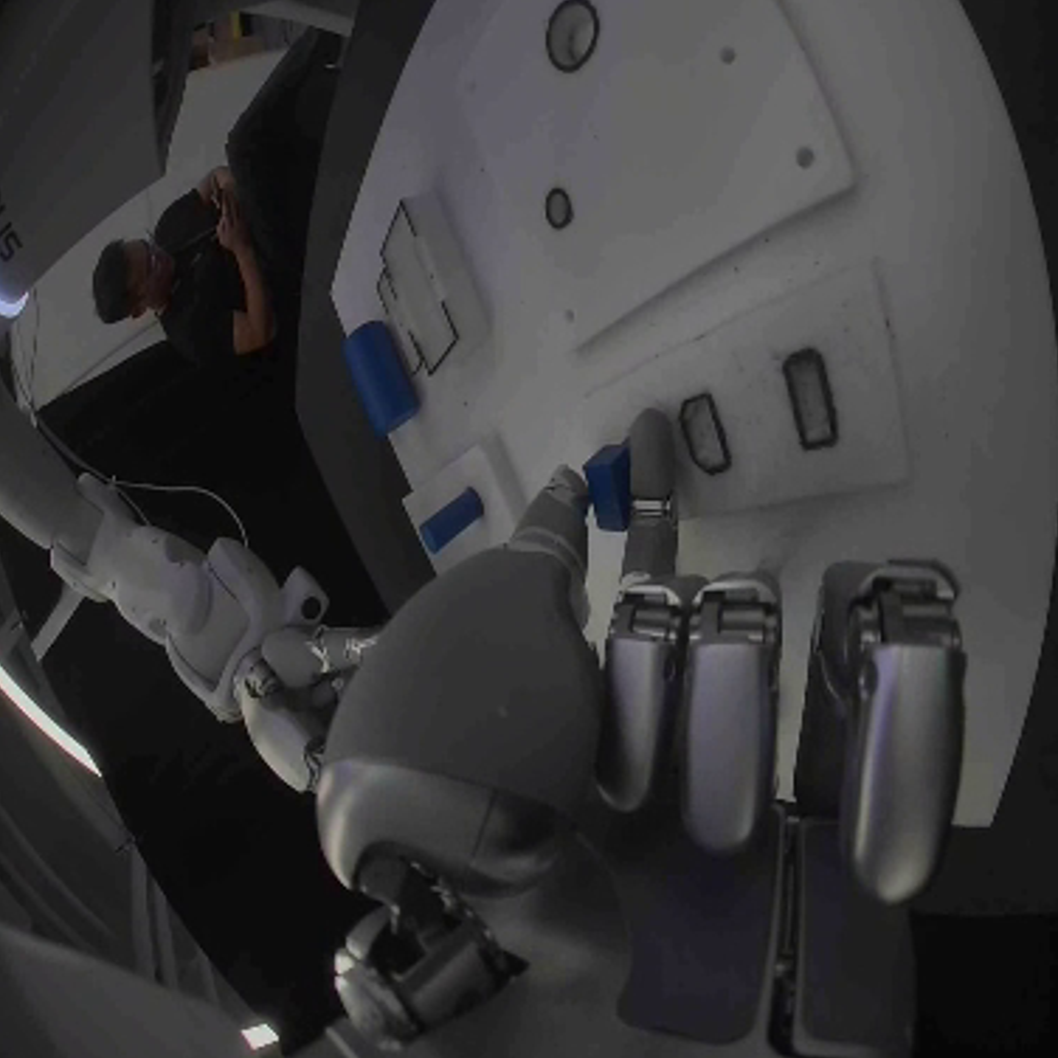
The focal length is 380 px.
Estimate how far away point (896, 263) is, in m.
0.065
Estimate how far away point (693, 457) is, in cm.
12.1
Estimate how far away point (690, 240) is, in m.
0.090
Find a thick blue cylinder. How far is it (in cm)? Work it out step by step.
Position in the image: (381, 384)
Edge pixels: (360, 328), (399, 425)
Span in pixels = sqrt((399 - 360)**2 + (425 - 328)**2) = 105 px
Real span ~ 5.3 cm
Distance from the camera = focal length * real span / span in pixels = 380 * 5.3 / 105 = 19.2 cm
